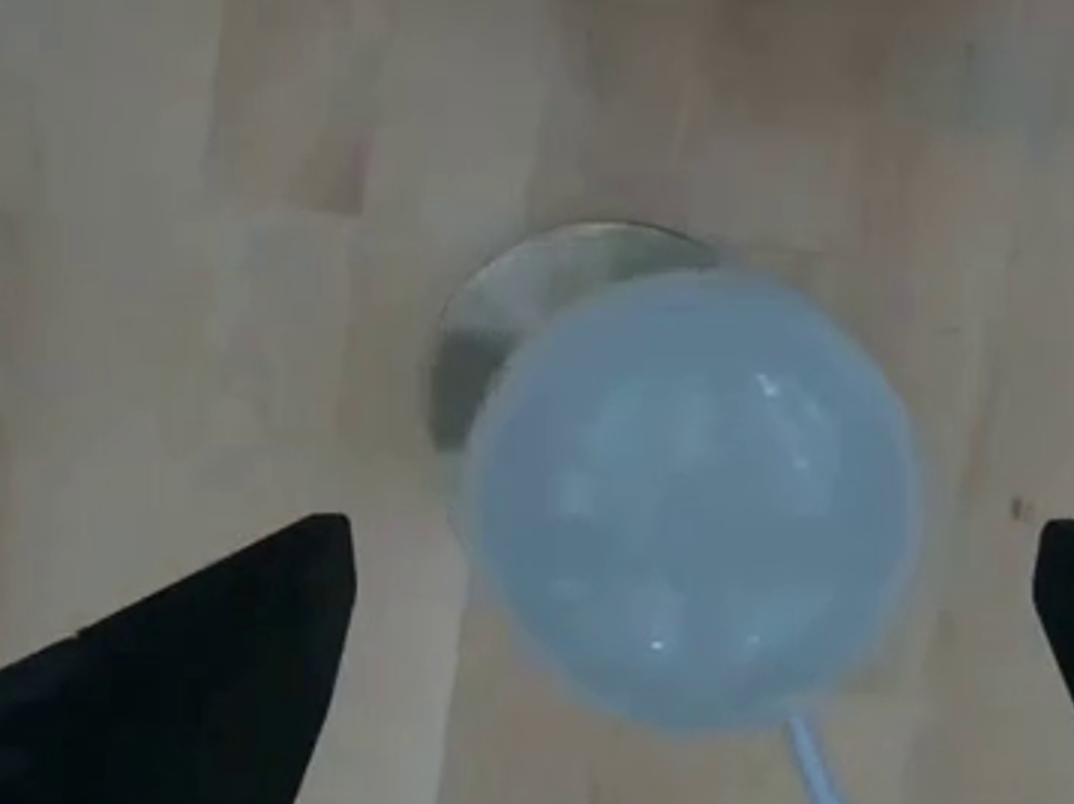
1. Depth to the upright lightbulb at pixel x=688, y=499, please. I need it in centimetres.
Approximately 12.2cm.
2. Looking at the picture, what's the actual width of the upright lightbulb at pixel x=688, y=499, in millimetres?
Approximately 57mm.
